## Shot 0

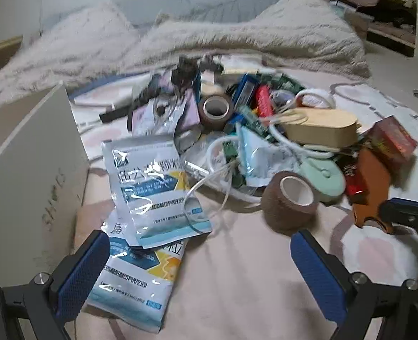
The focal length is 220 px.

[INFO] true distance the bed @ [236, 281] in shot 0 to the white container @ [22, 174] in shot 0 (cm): 15.6
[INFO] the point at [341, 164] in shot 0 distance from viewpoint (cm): 19.5
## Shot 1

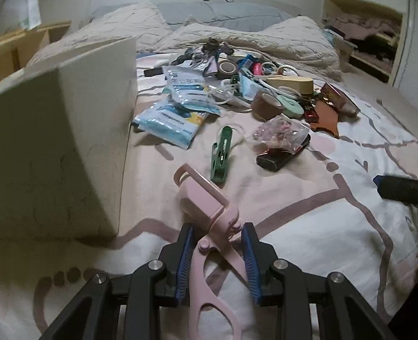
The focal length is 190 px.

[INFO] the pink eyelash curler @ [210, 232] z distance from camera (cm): 10.8
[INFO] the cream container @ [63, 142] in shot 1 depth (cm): 6.6
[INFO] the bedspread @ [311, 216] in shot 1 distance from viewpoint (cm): 12.8
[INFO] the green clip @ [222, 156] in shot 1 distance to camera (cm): 16.3
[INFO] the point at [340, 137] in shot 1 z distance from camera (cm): 22.3
